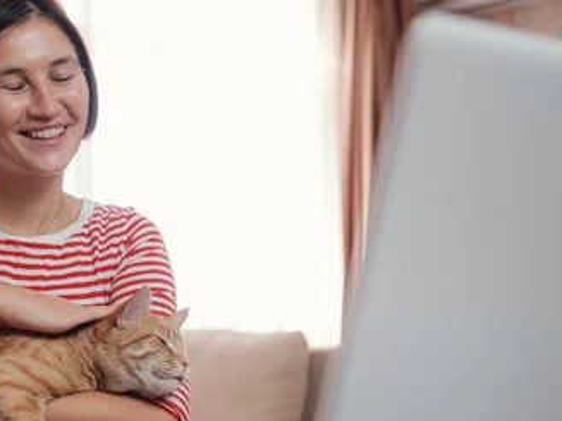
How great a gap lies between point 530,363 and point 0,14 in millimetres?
1059

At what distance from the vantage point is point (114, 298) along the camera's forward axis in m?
1.32

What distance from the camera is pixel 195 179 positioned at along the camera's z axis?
10.5ft

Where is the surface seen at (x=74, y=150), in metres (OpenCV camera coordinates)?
(-0.31, -0.09, 1.39)

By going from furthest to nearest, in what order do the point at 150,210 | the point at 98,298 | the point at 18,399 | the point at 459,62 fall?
the point at 150,210
the point at 98,298
the point at 18,399
the point at 459,62

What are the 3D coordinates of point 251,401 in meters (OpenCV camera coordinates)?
(-0.06, 0.42, 2.02)

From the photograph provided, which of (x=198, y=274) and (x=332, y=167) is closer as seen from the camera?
(x=198, y=274)

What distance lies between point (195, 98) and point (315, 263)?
843 millimetres

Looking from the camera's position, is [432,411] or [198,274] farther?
[198,274]

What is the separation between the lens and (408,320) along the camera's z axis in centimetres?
40

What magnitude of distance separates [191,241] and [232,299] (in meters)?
0.27

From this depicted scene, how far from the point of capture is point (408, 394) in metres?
0.41

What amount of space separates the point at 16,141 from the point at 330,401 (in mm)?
1028

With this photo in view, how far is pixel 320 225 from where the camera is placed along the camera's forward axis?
3714 mm

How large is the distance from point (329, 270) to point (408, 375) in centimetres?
333

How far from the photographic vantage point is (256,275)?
3.39 metres

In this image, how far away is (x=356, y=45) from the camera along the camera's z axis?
392 centimetres

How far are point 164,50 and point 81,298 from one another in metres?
1.96

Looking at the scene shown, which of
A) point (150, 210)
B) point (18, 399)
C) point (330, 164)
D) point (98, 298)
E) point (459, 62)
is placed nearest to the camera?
point (459, 62)

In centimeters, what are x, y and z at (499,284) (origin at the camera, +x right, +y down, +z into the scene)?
(10, 3, 43)

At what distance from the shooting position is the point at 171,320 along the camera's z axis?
1.20m

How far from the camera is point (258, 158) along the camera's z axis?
3467 millimetres

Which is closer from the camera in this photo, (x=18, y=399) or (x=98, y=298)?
(x=18, y=399)
